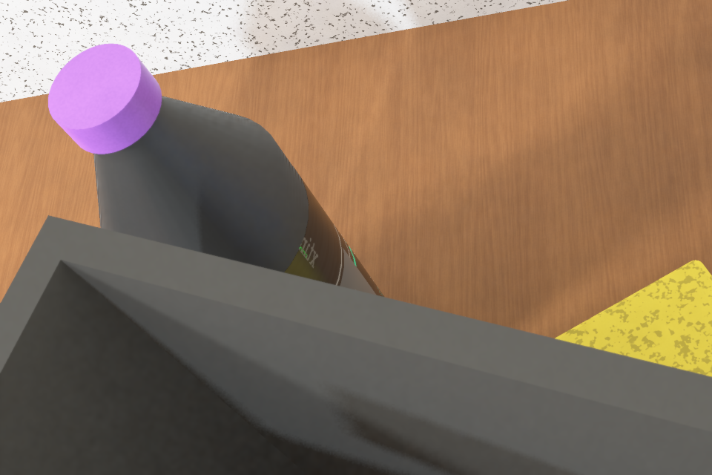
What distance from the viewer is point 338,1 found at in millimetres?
577

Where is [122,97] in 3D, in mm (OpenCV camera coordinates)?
(-66, -39, 334)

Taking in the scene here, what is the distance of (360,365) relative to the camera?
27.7 cm

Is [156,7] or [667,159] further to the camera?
[156,7]

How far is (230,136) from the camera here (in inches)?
14.67

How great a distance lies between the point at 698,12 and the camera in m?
0.54

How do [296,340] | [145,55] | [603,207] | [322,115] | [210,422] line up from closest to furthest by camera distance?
[296,340] < [210,422] < [603,207] < [322,115] < [145,55]

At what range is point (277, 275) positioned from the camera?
0.27 meters

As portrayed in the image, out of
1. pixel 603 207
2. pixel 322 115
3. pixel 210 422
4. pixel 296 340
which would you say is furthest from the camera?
pixel 322 115

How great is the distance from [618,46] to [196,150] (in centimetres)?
25.9

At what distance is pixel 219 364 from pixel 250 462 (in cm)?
7.9

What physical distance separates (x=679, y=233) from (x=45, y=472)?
0.947ft

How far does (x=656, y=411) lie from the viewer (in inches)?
9.00

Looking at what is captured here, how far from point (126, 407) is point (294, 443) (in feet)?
0.26

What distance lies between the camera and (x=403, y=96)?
0.57 m

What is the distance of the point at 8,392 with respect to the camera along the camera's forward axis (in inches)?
11.41

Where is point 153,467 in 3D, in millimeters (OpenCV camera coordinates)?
(-60, 68, 350)

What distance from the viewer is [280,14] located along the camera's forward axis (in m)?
0.59

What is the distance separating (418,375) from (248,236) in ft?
0.40

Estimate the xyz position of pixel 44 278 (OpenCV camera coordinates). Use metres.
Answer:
(-0.078, 0.010, 0.296)

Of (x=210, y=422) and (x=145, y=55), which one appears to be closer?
(x=210, y=422)

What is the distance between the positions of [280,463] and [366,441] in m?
0.08

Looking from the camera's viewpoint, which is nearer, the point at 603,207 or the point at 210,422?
the point at 210,422
